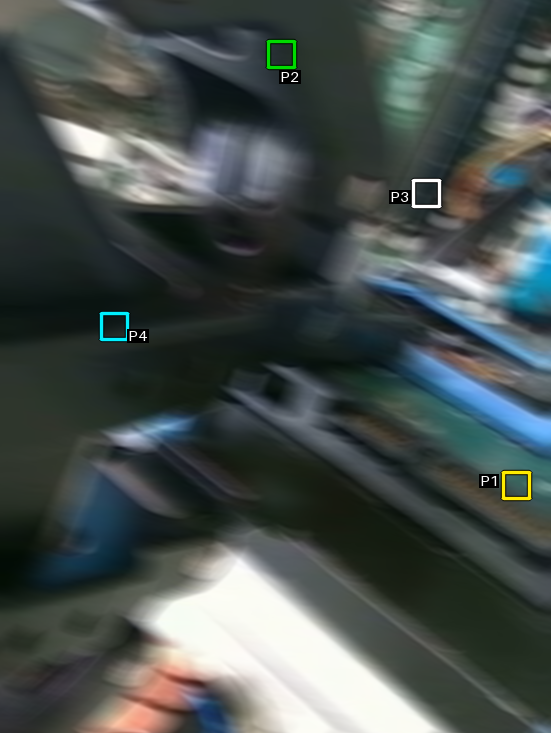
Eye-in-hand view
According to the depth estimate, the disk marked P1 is 11.9 cm from the camera.
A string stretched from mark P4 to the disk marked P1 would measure 7.1 cm.
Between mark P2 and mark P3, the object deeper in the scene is mark P3.
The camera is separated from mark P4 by 7.6 cm.
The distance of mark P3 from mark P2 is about 28.7 cm.
